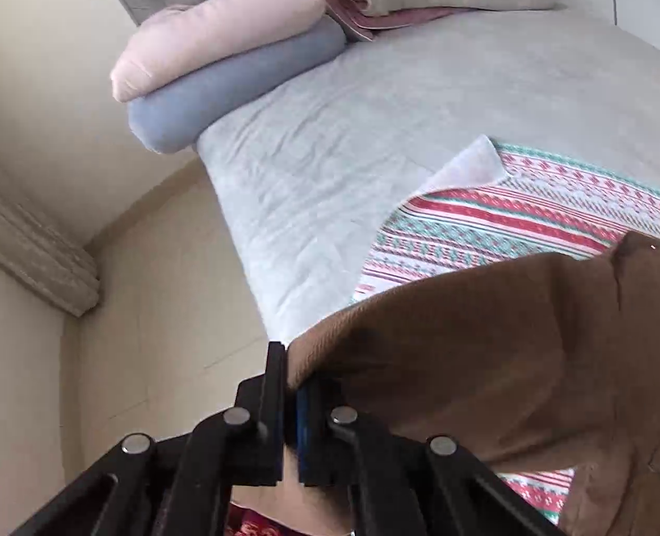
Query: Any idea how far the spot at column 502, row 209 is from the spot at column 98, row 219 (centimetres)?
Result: 171.5 centimetres
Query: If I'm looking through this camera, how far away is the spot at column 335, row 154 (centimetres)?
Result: 51.5 centimetres
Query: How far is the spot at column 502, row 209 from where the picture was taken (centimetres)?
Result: 36.0 centimetres
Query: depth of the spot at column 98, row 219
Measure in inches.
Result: 52.4 inches
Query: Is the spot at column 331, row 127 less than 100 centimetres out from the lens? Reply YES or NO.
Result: YES
